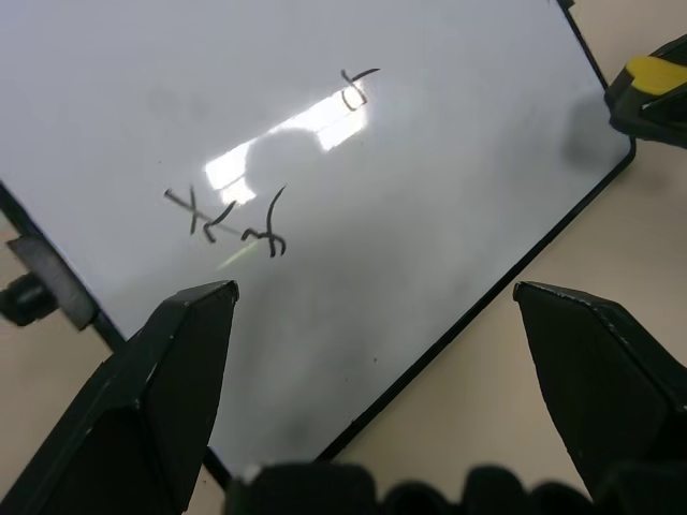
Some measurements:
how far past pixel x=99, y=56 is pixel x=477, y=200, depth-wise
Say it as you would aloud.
Six centimetres
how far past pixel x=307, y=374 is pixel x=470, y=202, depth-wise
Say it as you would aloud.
Four centimetres
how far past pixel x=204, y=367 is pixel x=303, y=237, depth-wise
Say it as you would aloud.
Eight centimetres
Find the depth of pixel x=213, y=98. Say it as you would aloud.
Fifteen centimetres
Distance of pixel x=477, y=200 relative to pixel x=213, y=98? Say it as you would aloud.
Twelve centimetres
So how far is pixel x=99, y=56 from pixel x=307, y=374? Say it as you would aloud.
Thirteen centimetres
